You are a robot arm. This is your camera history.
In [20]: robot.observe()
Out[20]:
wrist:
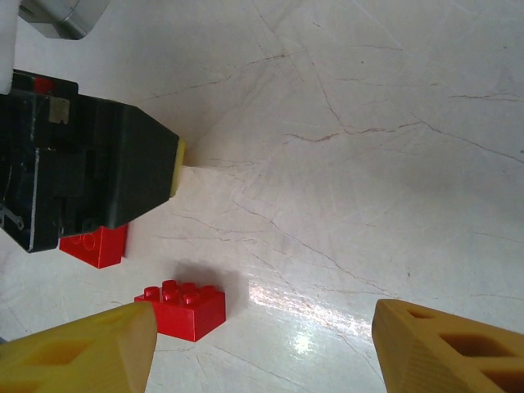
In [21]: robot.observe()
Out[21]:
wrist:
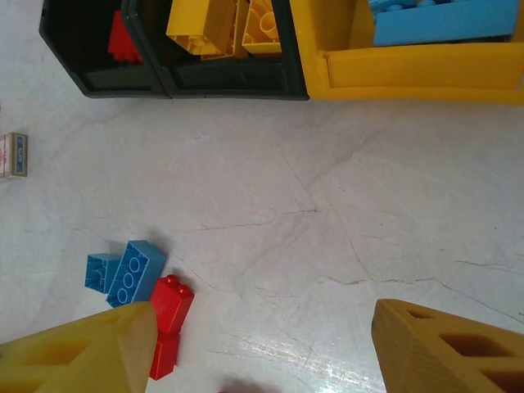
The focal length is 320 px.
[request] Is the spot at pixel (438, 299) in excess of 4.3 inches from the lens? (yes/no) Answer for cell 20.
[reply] yes
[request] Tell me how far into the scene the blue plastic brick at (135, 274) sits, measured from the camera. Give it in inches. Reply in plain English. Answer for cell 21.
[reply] Looks like 11.2 inches.
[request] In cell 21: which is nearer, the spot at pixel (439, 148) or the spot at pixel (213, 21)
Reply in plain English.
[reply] Closer: the spot at pixel (439, 148)
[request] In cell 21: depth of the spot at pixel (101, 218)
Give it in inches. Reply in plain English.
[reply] Around 13.5 inches.
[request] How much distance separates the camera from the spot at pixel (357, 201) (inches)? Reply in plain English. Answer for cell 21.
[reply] That's 8.3 inches.
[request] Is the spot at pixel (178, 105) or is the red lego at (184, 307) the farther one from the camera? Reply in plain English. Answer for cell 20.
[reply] the spot at pixel (178, 105)
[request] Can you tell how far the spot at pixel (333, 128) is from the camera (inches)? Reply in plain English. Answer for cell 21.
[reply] Somewhere near 8.7 inches.
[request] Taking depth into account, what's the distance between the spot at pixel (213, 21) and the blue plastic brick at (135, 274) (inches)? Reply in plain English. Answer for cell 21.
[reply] It comes to 8.5 inches.
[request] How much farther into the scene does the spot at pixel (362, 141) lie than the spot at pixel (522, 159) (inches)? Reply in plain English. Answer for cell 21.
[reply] Just about 1.7 inches.
